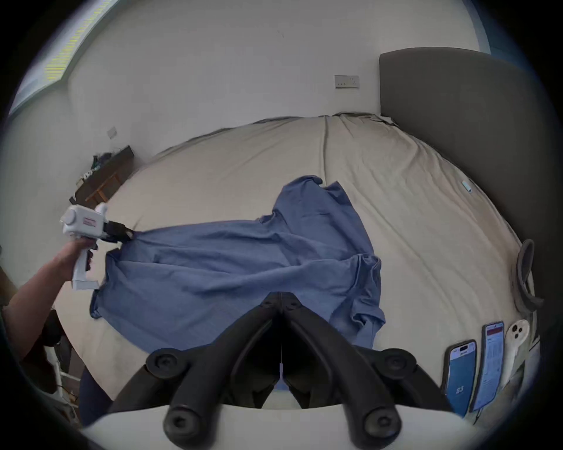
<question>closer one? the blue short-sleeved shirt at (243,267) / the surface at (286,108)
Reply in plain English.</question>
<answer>Comparing the blue short-sleeved shirt at (243,267) and the surface at (286,108), the smaller distance from the camera belongs to the blue short-sleeved shirt at (243,267).</answer>
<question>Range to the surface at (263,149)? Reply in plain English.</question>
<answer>The surface at (263,149) sits 0.623 metres from the camera.</answer>
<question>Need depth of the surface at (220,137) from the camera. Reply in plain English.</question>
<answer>The z-distance from the camera to the surface at (220,137) is 0.938 metres.</answer>
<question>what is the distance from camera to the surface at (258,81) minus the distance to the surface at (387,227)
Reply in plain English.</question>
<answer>The distance from the camera to the surface at (258,81) exceeds that to the surface at (387,227) by 0.570 metres.</answer>
